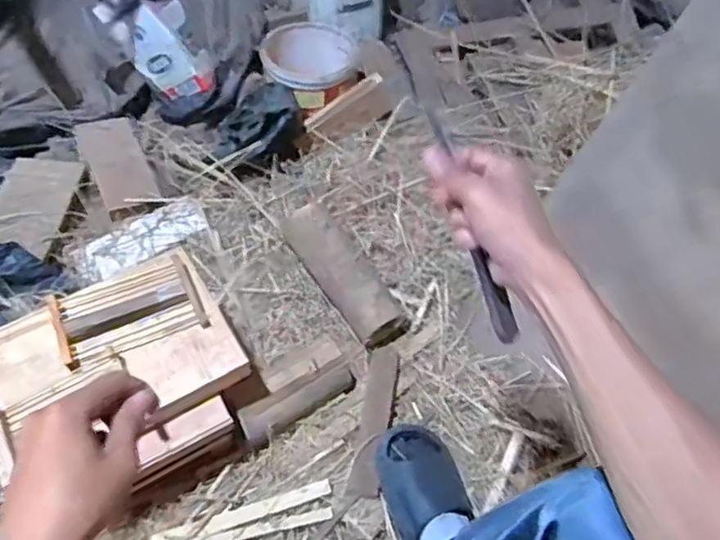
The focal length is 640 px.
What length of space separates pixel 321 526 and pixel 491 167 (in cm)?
55.3

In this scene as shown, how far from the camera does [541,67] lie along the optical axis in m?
1.274

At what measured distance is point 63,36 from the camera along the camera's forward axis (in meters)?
1.182

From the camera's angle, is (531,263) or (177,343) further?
(177,343)

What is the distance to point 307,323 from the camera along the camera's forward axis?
1.005 m

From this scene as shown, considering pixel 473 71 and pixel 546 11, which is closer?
pixel 473 71

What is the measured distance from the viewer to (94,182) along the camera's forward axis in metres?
1.103

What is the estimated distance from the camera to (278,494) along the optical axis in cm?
84.0

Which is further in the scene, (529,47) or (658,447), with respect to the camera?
(529,47)

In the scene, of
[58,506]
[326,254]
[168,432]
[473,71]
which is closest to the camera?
[58,506]

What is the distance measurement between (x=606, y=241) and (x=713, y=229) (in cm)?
12.8

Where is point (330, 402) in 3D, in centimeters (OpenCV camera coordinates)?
(-4.3, 19.1, 92.4)

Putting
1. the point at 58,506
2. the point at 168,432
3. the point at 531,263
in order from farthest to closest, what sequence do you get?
1. the point at 168,432
2. the point at 531,263
3. the point at 58,506

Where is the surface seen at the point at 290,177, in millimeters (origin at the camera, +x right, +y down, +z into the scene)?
(-120, -159, 1106)

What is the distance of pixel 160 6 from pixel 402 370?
78.4cm

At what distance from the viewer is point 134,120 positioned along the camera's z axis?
4.035 ft

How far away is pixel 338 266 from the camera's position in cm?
97.7

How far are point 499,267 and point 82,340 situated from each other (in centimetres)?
52.8

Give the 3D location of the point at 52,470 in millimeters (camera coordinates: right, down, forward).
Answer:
(-166, 108, 345)

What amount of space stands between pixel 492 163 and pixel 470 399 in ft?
1.770

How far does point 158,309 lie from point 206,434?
16.4 centimetres

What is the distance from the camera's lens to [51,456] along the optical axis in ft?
1.143

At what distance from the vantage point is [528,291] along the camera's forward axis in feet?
1.460
